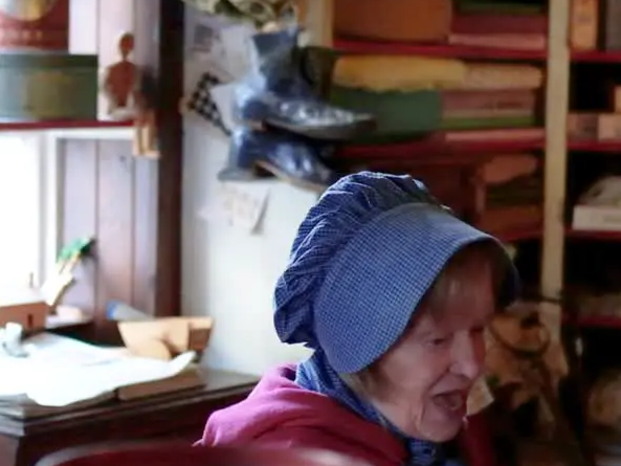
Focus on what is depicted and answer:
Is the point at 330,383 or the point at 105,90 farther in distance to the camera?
the point at 105,90

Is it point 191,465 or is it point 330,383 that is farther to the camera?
point 330,383

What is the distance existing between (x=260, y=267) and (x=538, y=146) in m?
1.15

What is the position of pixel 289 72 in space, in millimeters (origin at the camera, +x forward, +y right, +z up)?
(3302, -42, 321)

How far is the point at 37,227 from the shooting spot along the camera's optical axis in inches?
138

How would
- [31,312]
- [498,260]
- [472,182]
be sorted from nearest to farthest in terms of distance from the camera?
[498,260] → [31,312] → [472,182]

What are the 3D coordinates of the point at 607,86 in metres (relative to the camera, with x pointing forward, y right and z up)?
(4.49, 0.80, 0.39)

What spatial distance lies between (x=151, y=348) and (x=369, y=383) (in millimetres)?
1400

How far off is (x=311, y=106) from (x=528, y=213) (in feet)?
3.79

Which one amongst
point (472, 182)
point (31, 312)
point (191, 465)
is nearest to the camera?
point (191, 465)

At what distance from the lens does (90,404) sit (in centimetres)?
290

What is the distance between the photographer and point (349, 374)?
1976 millimetres

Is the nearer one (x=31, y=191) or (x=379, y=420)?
(x=379, y=420)

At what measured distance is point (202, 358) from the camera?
352 centimetres

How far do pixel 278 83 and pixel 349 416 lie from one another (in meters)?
1.44

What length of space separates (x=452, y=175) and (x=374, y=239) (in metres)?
1.94

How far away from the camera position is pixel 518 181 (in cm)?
425

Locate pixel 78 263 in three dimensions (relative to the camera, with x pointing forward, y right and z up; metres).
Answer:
(3.50, -0.50, -0.06)

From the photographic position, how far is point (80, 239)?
3.51 metres

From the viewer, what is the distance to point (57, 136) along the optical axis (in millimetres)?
3480

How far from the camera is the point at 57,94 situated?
3131 millimetres

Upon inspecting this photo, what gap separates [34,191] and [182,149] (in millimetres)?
331

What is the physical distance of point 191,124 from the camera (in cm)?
350
